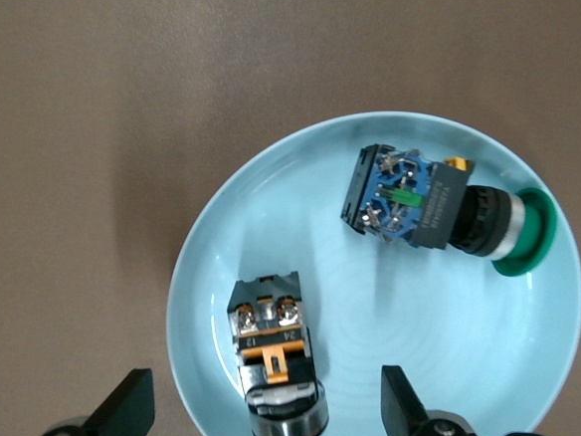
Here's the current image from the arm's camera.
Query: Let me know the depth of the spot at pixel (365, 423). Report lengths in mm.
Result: 193 mm
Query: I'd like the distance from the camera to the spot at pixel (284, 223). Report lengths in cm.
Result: 17.4 cm
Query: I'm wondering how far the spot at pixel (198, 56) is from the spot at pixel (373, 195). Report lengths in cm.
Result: 9.4 cm
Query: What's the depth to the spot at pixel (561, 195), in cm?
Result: 18.4 cm
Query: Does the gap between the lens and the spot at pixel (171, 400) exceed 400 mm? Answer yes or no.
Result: no
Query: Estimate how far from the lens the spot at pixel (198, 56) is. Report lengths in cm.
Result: 16.4 cm
